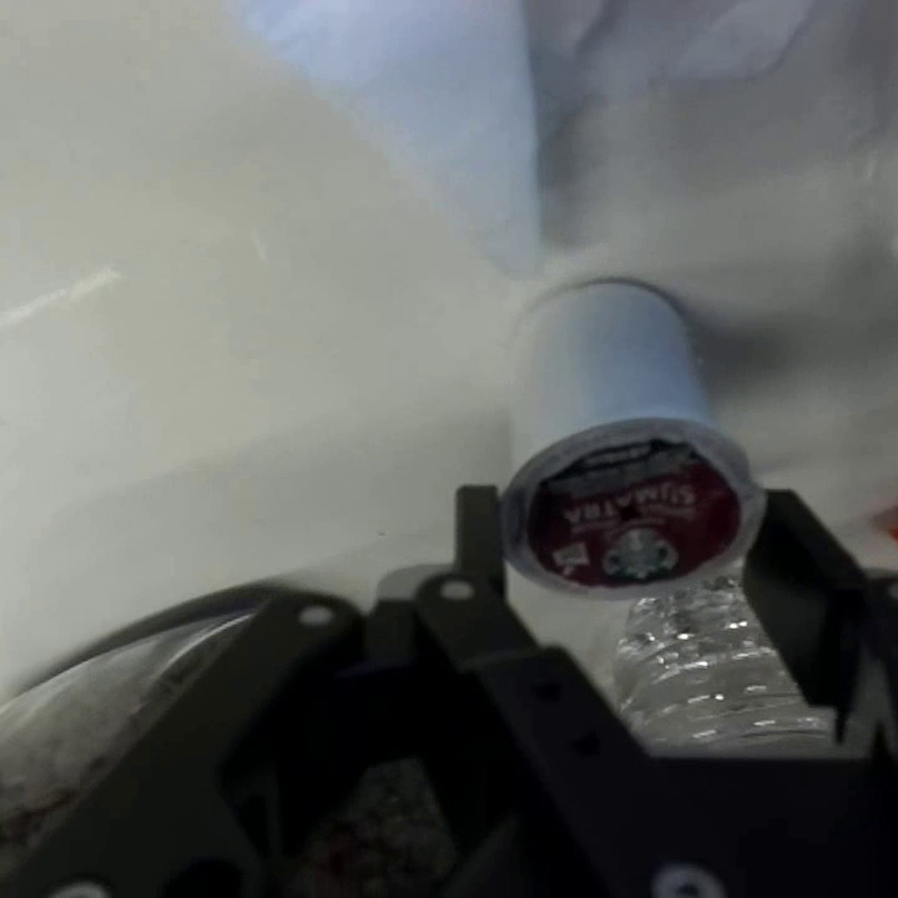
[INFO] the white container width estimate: 39 millimeters
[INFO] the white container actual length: 63 millimeters
